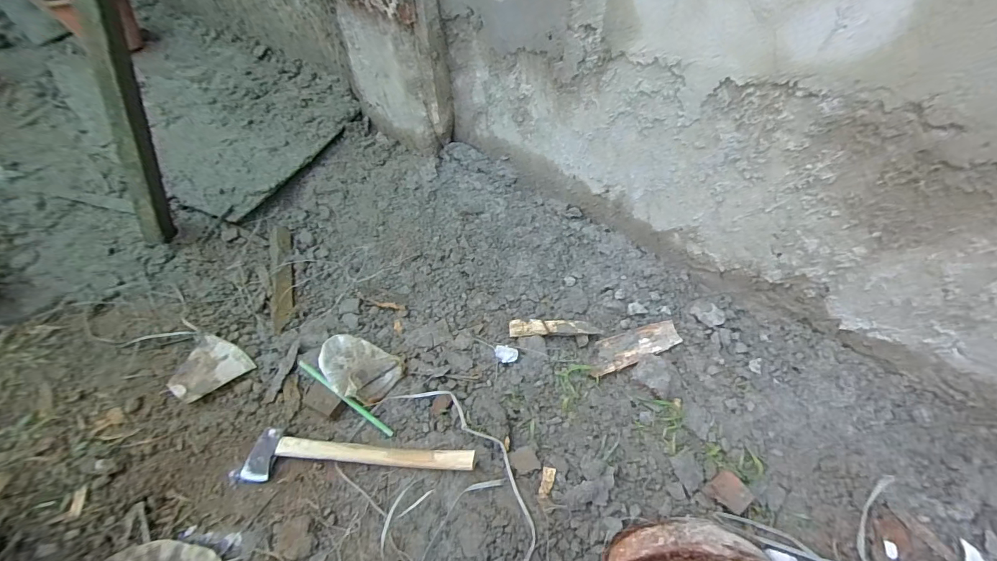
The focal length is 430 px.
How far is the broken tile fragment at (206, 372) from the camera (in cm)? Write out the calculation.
Edges: (168, 389), (242, 349)
True size ≈ 14.2 cm
Size in the image = √((242 − 168)² + (389 − 349)²) = 84 px
Depth = focal length × true size / size in the image = 430 × 14.2 / 84 = 72.7 cm
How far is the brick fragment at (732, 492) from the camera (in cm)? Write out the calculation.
Edges: (713, 477), (746, 510)
True size ≈ 6.3 cm
Size in the image = √((746 − 713)² + (510 − 477)²) = 47 px
Depth = focal length × true size / size in the image = 430 × 6.3 / 47 = 57.6 cm
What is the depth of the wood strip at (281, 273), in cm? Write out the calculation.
Edges: (278, 226), (279, 333)
True size ≈ 22.2 cm
Size in the image = √((279 − 278)² + (333 − 226)²) = 107 px
Depth = focal length × true size / size in the image = 430 × 22.2 / 107 = 89.2 cm
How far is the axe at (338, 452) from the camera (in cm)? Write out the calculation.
Edges: (230, 474), (474, 459)
True size ≈ 34.8 cm
Size in the image = √((474 − 230)² + (474 − 459)²) = 244 px
Depth = focal length × true size / size in the image = 430 × 34.8 / 244 = 61.3 cm
